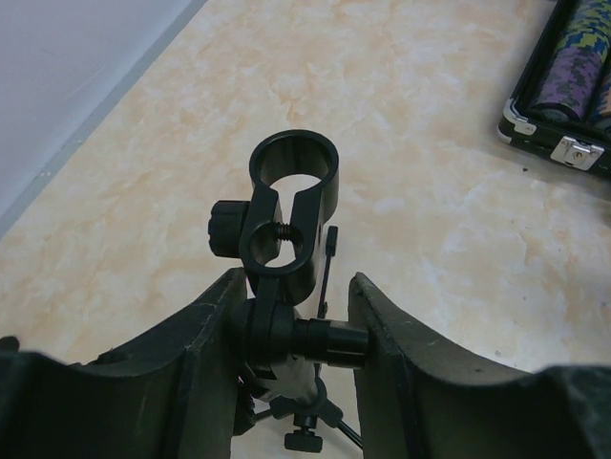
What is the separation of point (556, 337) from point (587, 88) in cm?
19.2

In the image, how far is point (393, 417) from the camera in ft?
0.248

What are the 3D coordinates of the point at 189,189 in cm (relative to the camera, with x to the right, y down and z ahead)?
(-10.2, -3.4, 35.7)

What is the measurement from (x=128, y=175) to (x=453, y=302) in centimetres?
29.4

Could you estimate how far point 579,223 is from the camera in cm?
31.4

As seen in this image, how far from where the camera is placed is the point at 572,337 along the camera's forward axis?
27.7cm

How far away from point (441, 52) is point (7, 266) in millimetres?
443

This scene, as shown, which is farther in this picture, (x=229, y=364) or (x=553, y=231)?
(x=553, y=231)

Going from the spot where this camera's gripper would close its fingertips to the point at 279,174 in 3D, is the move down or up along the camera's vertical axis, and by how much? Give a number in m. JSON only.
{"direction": "up", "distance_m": 0.039}

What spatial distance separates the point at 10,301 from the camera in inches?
12.61

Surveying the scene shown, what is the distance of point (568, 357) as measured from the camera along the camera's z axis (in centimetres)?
27.1

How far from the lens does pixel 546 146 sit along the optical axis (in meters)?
0.325

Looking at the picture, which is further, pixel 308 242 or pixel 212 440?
pixel 308 242

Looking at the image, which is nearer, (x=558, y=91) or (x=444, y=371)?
(x=444, y=371)

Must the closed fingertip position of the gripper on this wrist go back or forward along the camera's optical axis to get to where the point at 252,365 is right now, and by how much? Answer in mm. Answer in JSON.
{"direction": "back", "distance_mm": 40}

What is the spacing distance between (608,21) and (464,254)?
24.1cm

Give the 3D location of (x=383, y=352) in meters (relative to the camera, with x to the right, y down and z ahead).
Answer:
(0.016, 0.025, 0.084)

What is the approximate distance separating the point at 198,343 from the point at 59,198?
0.349m

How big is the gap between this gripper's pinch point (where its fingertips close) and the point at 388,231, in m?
0.188

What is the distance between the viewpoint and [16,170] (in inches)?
14.86

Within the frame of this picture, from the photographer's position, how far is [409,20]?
0.436 metres

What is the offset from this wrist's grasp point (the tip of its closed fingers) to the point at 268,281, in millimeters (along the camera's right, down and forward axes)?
(-6, -5, -38)

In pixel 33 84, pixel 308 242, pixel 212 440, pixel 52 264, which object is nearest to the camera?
pixel 212 440

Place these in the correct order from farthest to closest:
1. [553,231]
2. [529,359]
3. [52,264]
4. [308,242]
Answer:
[52,264], [553,231], [529,359], [308,242]

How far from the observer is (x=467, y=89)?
385mm

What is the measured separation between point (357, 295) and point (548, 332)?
0.223 metres

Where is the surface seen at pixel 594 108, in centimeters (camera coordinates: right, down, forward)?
(22.1, -9.3, 32.0)
